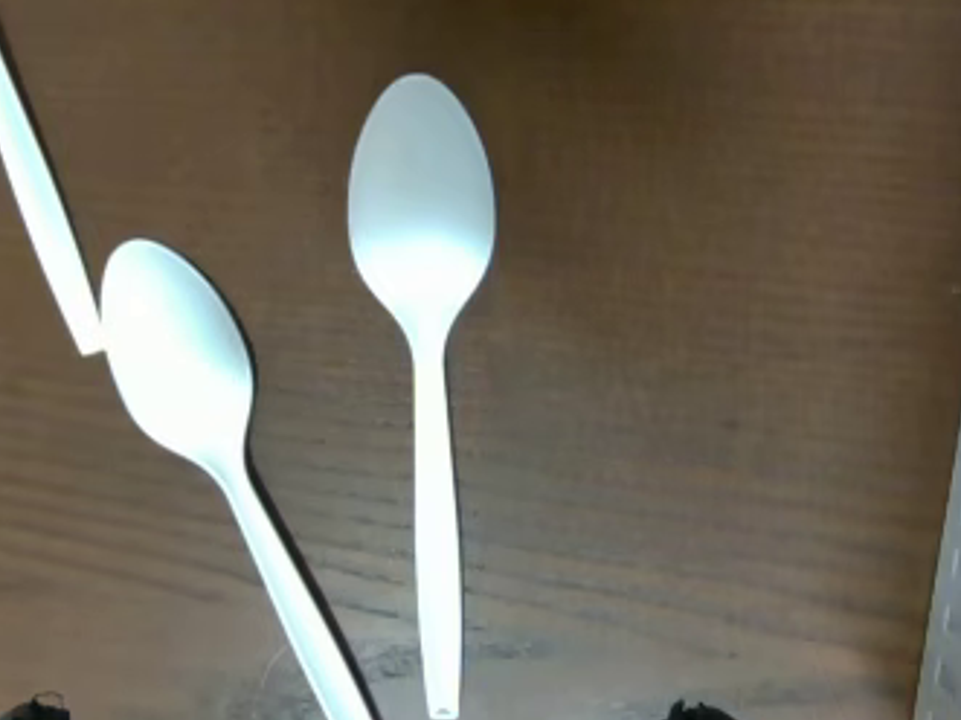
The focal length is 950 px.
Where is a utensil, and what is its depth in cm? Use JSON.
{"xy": [422, 198], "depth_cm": 24.2}
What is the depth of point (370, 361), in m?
0.25
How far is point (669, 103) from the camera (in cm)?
23.2
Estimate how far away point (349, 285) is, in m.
0.25
